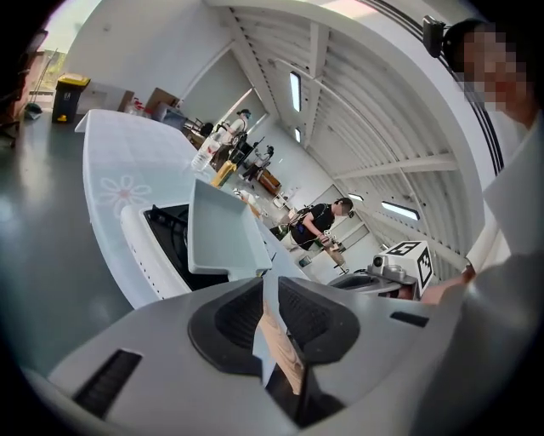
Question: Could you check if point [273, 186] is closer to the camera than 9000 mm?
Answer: yes

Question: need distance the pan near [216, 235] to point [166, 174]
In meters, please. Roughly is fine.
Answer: 0.35 m

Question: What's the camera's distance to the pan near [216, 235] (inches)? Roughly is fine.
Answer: 10 in

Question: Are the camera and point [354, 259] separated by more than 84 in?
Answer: yes

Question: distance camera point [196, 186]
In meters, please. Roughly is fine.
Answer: 0.25 m

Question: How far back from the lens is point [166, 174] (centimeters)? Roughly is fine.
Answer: 37 cm

